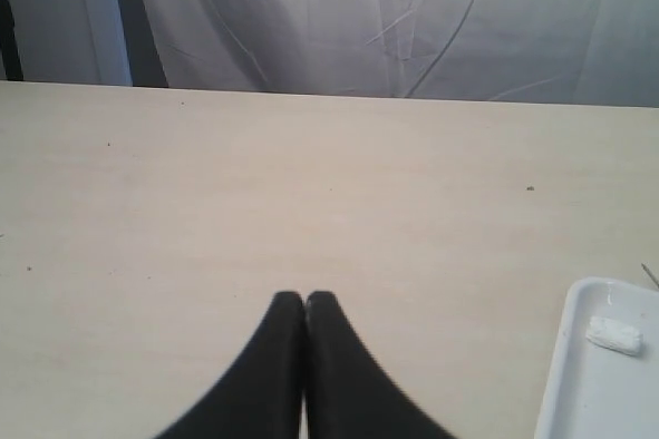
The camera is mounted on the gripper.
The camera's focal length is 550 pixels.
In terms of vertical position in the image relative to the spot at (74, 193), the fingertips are further down.
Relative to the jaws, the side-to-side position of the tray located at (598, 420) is 15.6 centimeters right.
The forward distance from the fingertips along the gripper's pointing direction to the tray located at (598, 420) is 13.1 centimeters.
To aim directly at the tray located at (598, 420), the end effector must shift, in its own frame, down.
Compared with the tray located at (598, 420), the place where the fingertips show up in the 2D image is higher.
